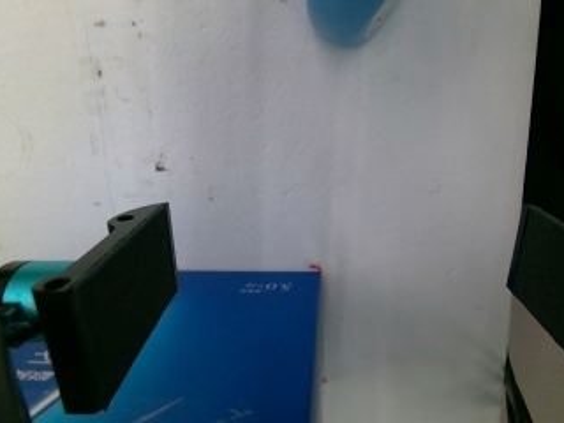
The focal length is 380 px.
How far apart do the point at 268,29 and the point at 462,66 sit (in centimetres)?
13.0

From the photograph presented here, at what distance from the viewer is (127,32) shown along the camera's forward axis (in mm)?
264

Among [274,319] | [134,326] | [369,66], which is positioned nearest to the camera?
[134,326]

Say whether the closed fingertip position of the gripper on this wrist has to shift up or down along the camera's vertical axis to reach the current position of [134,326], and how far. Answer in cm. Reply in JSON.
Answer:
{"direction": "down", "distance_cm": 1.7}

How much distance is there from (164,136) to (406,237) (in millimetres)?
187

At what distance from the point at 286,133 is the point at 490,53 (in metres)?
0.143

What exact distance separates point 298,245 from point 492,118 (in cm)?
16.0

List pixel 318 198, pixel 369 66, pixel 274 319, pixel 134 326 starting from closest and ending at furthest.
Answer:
pixel 134 326 < pixel 274 319 < pixel 369 66 < pixel 318 198

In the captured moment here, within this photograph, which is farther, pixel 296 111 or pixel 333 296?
pixel 333 296

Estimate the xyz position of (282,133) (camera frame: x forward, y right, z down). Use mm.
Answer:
(266, 1, -54)

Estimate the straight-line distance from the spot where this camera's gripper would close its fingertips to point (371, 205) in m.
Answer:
0.164

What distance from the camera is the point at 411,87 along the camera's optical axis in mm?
249

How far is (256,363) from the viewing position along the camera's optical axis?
0.182 meters

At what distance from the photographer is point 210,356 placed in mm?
189

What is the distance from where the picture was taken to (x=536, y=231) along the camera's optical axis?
0.089m

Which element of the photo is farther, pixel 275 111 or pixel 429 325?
pixel 429 325

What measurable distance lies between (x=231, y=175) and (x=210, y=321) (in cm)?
10.5

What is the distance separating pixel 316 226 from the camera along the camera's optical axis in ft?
0.910

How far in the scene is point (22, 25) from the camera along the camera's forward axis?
272 mm

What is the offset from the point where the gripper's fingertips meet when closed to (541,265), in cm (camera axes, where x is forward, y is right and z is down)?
(-2.6, 4.4, 0.5)

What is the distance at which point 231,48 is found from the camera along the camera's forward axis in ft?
0.845

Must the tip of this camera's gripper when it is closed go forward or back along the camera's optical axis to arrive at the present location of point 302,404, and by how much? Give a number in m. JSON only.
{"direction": "forward", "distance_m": 0.041}

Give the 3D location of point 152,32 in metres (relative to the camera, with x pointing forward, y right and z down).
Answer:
(0.262, -0.086, -0.120)

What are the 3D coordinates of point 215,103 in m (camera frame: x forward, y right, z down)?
(0.267, -0.045, -0.075)

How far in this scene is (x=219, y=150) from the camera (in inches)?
10.78

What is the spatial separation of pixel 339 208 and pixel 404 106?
3.26 inches
